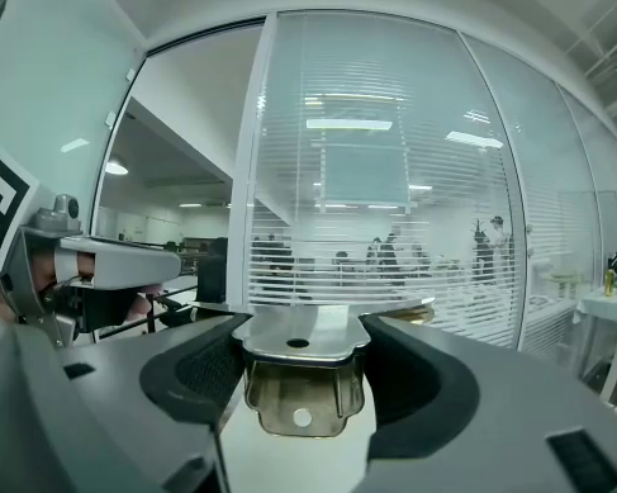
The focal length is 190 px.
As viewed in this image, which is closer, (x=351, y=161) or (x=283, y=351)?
(x=283, y=351)

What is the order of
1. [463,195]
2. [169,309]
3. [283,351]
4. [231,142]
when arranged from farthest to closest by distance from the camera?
[231,142] > [169,309] > [463,195] > [283,351]

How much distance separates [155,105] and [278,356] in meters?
2.017

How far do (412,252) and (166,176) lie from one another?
6474mm

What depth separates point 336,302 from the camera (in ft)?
1.929

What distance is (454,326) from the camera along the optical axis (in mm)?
554

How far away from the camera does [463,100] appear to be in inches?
21.61

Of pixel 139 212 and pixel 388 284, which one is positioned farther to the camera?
pixel 139 212

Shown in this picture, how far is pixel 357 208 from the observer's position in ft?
1.936

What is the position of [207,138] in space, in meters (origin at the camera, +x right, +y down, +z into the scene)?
(-1.233, -1.282, 1.925)

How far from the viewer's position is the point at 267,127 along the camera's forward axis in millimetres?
610

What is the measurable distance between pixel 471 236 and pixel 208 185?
5.990 meters

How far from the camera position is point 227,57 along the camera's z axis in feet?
5.516

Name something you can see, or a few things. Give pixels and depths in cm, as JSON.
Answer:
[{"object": "flat silvery metal bracket", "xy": [300, 341], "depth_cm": 9.1}]

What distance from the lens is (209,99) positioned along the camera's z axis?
5.838 ft

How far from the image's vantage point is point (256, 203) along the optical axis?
0.613m

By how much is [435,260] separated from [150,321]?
2056 mm

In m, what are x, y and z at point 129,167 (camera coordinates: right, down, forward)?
(-4.759, -1.956, 3.669)
